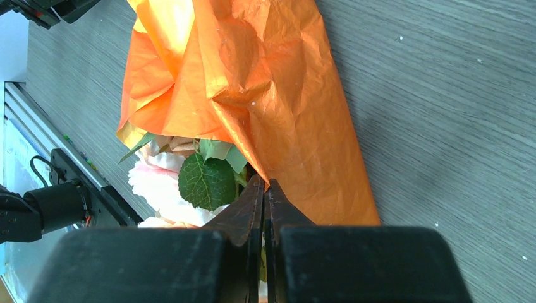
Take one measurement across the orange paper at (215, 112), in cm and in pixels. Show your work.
Real size ≈ 16.6 cm
Endpoints: (121, 112), (348, 112)
Apparent size = 348 − 121 = 227 px
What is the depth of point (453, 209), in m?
0.171
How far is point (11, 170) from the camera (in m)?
0.566
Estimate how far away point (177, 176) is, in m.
0.207
